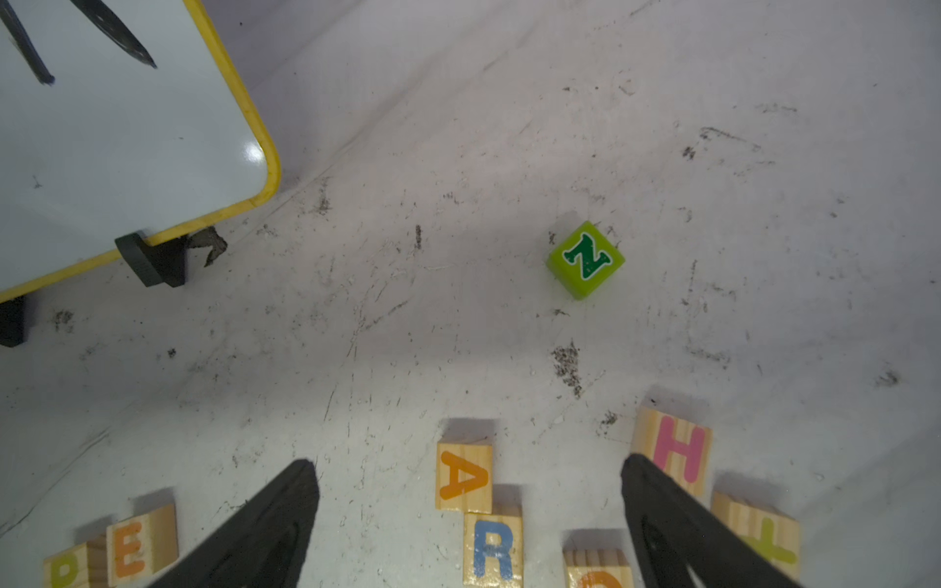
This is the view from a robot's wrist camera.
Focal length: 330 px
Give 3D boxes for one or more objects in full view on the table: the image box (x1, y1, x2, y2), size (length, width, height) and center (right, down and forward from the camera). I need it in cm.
green letter cube: [546, 222, 625, 299], [3.1, 2.9, 2.0], [6.3, -1.6, 18.9] cm

